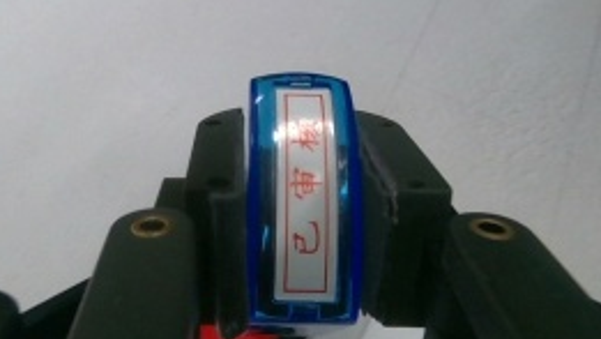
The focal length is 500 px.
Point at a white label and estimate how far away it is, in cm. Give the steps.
Location: (305, 236)
Endpoints: (306, 91), (306, 300)
Span in pixels = 300 − 91 = 209 px
Physical span ≈ 4.4 cm
Depth = focal length × physical span / span in pixels = 500 × 4.4 / 209 = 10.5 cm
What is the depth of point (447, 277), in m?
0.078
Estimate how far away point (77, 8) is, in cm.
25.8
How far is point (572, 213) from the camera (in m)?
0.230
